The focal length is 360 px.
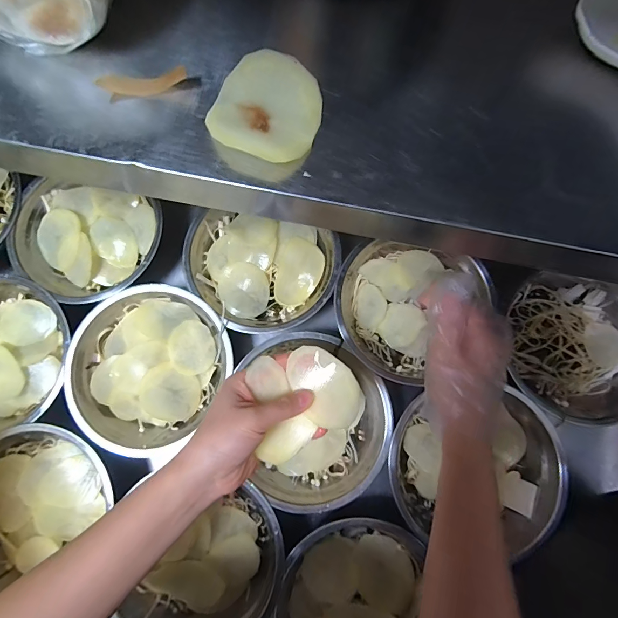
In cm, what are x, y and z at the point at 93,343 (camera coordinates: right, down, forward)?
(-26.7, 4.1, 43.0)

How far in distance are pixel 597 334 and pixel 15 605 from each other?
621 millimetres

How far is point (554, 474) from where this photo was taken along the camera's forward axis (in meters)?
0.421

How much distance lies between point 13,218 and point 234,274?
0.294 meters

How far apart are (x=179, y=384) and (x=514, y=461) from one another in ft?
1.359

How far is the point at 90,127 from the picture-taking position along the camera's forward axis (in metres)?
0.209

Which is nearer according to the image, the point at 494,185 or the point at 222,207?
the point at 494,185

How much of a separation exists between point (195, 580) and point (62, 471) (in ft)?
0.640

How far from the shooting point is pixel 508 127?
23.1 cm

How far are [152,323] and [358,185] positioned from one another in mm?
329

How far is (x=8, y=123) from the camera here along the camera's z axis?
20.5 centimetres

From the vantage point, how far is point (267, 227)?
0.461 m

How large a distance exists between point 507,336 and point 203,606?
16.97 inches

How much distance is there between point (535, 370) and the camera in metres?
0.478

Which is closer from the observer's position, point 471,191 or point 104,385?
point 471,191

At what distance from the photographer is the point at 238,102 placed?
21.0cm

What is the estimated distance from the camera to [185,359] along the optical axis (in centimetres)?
43.7

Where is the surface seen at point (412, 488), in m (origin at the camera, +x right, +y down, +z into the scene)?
(0.123, 0.215, 0.444)

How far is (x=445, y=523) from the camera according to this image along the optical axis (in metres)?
0.314

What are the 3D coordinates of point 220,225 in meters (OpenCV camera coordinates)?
(-0.120, -0.114, 0.469)

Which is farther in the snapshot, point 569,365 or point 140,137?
point 569,365
